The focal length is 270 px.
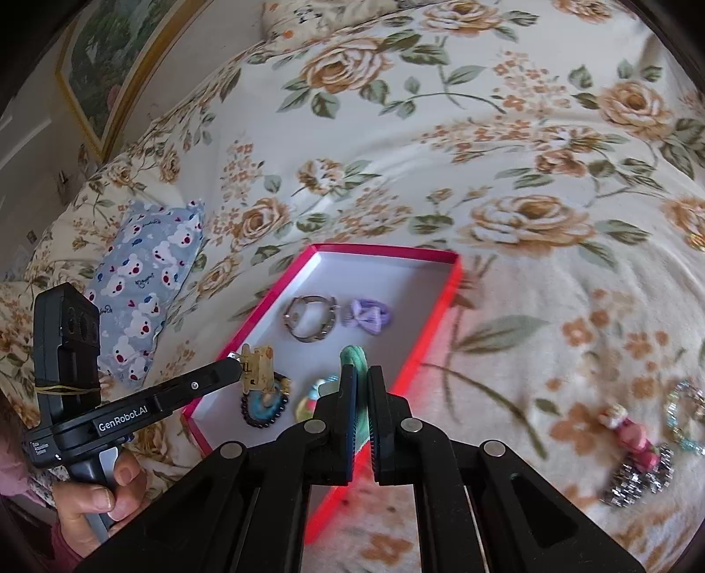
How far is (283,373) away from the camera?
0.857 feet

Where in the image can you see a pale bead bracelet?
(688, 414)

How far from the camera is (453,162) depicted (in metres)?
0.377

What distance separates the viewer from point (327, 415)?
3.36 inches

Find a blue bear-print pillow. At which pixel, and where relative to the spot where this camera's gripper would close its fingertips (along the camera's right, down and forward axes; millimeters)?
(141, 291), offset (-526, -63, 374)

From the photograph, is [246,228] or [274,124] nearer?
[274,124]

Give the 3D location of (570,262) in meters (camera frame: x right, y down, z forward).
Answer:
(0.190, -0.036, 0.187)

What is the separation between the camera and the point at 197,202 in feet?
2.104

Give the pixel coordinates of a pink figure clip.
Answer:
(630, 437)

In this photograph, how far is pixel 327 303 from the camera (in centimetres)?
30.2

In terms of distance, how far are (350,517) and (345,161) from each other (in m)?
0.525

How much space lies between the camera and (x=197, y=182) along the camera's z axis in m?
0.598

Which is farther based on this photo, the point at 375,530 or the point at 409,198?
the point at 409,198

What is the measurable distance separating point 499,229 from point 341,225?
0.252 metres

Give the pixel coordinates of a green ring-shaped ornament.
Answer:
(355, 353)

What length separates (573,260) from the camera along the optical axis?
7.31 inches

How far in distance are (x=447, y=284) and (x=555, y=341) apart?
4.04 inches

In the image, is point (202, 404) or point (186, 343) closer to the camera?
point (202, 404)

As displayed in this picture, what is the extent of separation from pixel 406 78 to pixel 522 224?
340 mm

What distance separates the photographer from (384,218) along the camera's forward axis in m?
0.379

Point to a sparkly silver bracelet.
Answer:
(639, 481)

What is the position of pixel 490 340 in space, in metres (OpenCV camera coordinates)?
(0.103, 0.030, 0.193)
